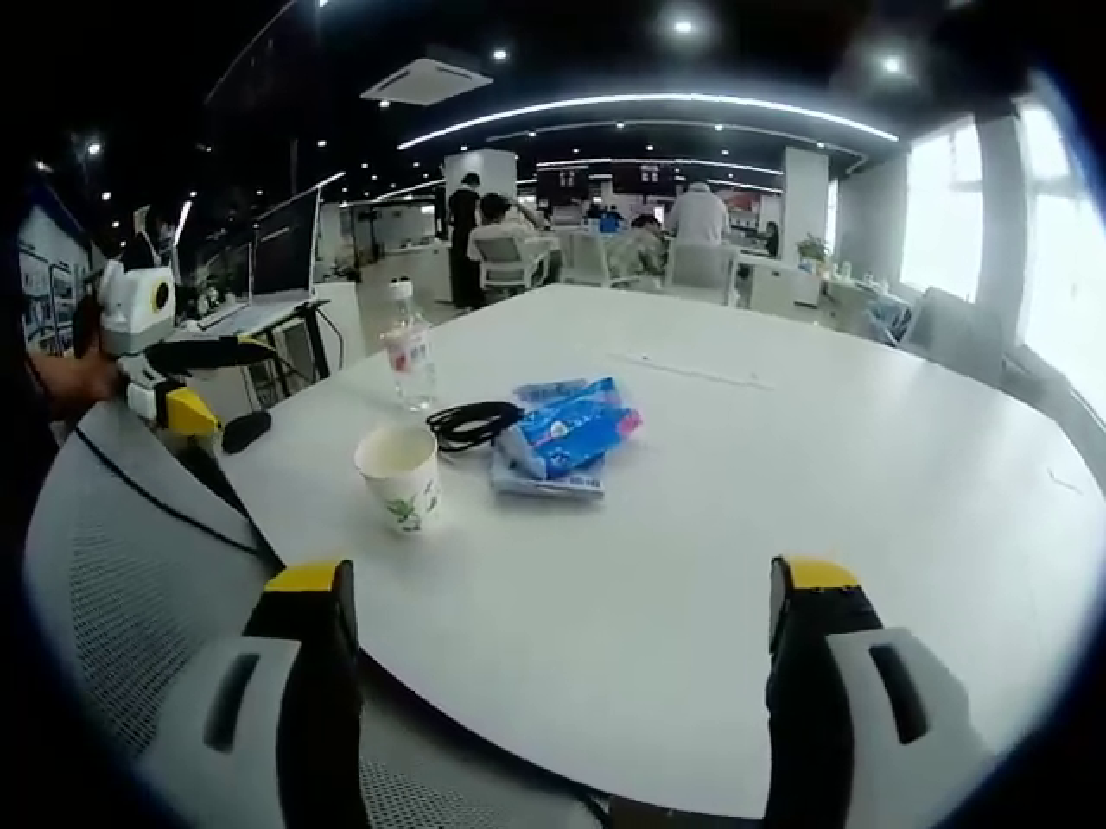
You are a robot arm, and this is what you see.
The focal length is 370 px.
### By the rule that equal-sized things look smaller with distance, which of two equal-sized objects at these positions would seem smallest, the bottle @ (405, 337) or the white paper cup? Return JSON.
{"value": "the bottle"}

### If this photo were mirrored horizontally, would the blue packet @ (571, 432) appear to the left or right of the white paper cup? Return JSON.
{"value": "left"}

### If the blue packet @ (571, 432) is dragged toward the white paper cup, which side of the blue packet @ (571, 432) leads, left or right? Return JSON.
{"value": "left"}

